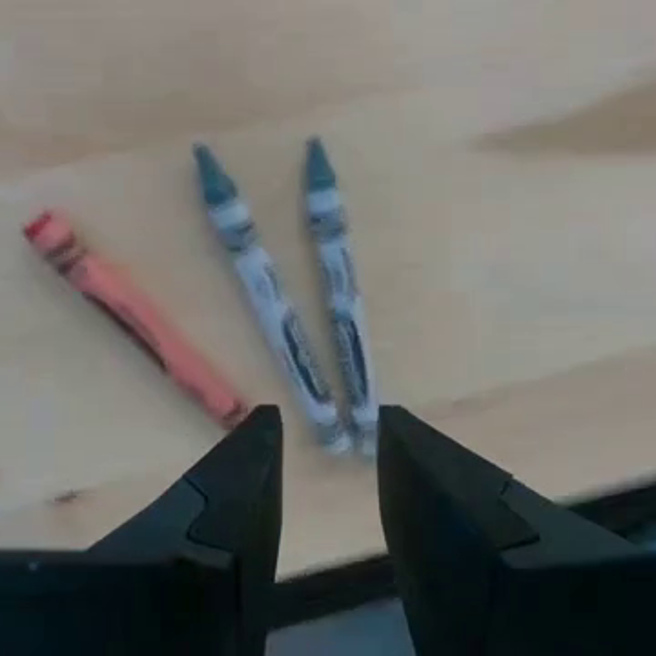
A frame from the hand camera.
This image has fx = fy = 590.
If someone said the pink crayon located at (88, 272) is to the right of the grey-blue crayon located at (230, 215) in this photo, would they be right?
no
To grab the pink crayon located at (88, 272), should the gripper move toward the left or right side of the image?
left
